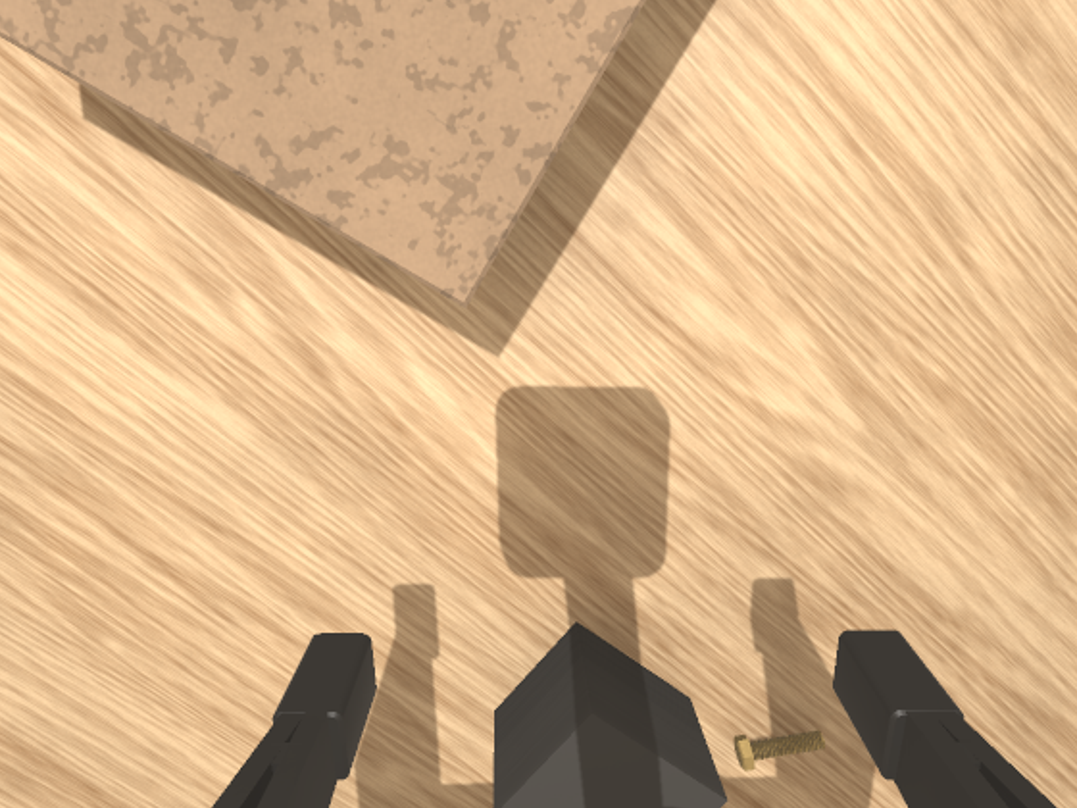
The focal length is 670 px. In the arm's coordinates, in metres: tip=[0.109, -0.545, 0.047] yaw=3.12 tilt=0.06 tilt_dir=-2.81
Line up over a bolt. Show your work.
Bolt: at (776, 747)
Where the gripper would land: (569, 504)
Error right in the image ~ 0.058 m
Error up in the image ~ -0.075 m
Image right, in the arm's axes = (cos(yaw), sin(yaw)) = (cos(3.12), sin(3.12)) = (-1.000, 0.022)
Image up, in the arm's axes = (-sin(yaw), cos(yaw)) = (-0.022, -1.000)
Move = error right * image right + error up * image up = 0.058 * (-1.000, 0.022) + (-0.075) * (-0.022, -1.000) = (-0.056, 0.076) m
Goal = tip + move = (0.109, -0.545) + (-0.056, 0.076) = (0.053, -0.469) m
Distance to move = sqrt((-0.056)**2 + 0.076**2) = 0.094 m
Lined up before the move (within 0.02 m)? 0.094 >= 0.02, so no
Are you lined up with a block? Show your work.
Block: at (601, 749)
Where the gripper would land: (569, 504)
Error right in the image ~ 0.004 m
Error up in the image ~ -0.045 m
Image right, in the arm's axes = (cos(yaw), sin(yaw)) = (cos(3.12), sin(3.12)) = (-1.000, 0.022)
Image up, in the arm's axes = (-sin(yaw), cos(yaw)) = (-0.022, -1.000)
Move = error right * image right + error up * image up = 0.004 * (-1.000, 0.022) + (-0.045) * (-0.022, -1.000) = (-0.003, 0.045) m
Goal = tip + move = (0.109, -0.545) + (-0.003, 0.045) = (0.106, -0.500) m
Distance to move = sqrt((-0.003)**2 + 0.045**2) = 0.045 m
Lined up (within 0.02 m)? 0.045 >= 0.02, so no
